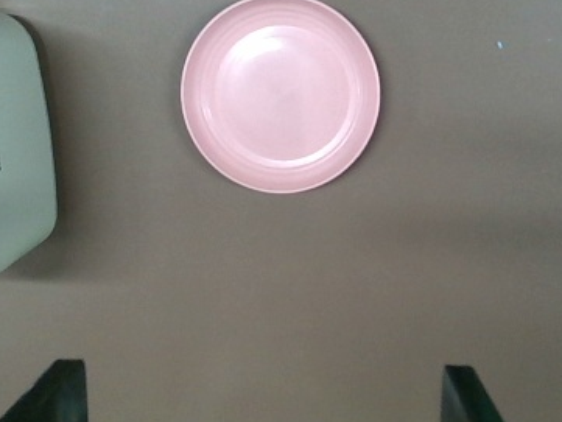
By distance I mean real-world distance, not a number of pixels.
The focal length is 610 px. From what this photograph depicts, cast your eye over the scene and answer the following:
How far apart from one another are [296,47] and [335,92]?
0.196ft

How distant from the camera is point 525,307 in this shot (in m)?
0.656

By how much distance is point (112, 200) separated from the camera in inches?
26.06

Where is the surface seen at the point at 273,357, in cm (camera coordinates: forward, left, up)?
(69.8, 0.8, -16.5)

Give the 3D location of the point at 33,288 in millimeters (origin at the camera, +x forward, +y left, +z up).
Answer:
(698, 279, -87)

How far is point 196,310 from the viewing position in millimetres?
690

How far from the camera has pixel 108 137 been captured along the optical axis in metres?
0.643

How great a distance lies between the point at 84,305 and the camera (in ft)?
2.295

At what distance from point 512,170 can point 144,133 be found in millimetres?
388

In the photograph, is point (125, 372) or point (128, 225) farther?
point (125, 372)

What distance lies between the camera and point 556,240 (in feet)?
2.076

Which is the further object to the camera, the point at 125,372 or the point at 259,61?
the point at 125,372

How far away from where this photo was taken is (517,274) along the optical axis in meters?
0.646

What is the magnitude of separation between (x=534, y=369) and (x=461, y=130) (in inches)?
11.27

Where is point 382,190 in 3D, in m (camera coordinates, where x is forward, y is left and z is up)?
(0.635, -0.107, 0.022)

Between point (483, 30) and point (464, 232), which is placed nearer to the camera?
point (483, 30)

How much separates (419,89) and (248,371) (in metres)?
0.369

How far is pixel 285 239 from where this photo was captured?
0.658 m

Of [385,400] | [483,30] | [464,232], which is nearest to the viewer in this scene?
[483,30]

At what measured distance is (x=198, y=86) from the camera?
1.993 feet

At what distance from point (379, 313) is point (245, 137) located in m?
0.243

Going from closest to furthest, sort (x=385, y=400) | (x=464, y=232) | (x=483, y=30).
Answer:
(x=483, y=30) < (x=464, y=232) < (x=385, y=400)

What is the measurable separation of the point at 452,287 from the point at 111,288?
1.240 feet
